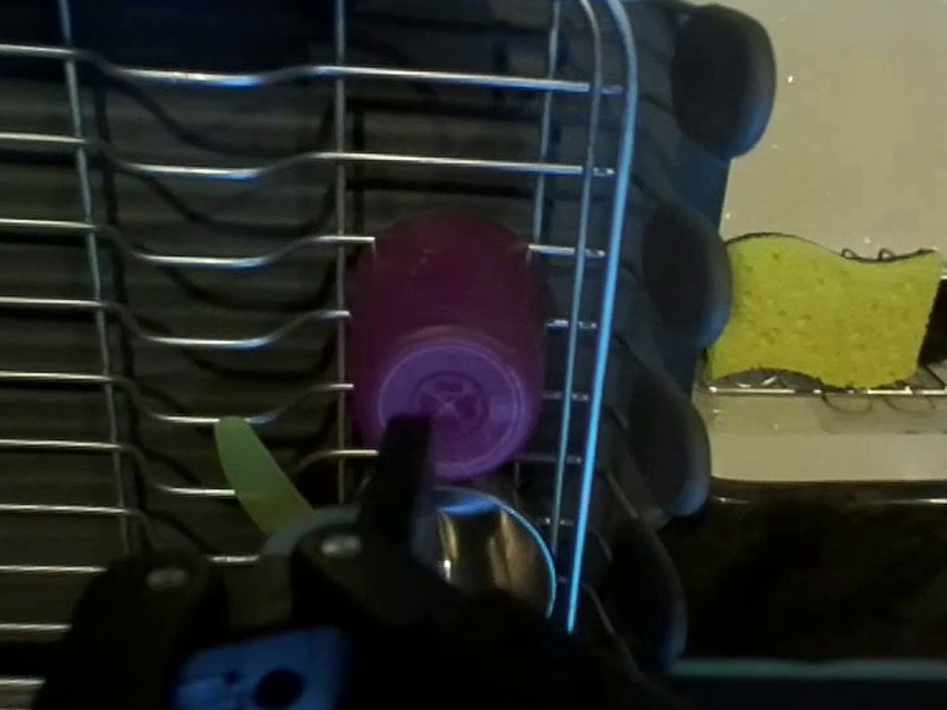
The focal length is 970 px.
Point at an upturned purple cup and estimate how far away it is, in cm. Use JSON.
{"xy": [449, 372], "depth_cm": 29.0}
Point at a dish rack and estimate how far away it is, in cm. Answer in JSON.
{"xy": [99, 300], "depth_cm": 37.3}
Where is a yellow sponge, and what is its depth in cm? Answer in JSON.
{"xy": [828, 312], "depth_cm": 50.0}
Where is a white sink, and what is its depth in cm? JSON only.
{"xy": [873, 68], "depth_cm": 62.2}
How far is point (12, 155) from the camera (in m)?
0.36
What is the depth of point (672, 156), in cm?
38.0
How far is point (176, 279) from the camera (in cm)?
38.3
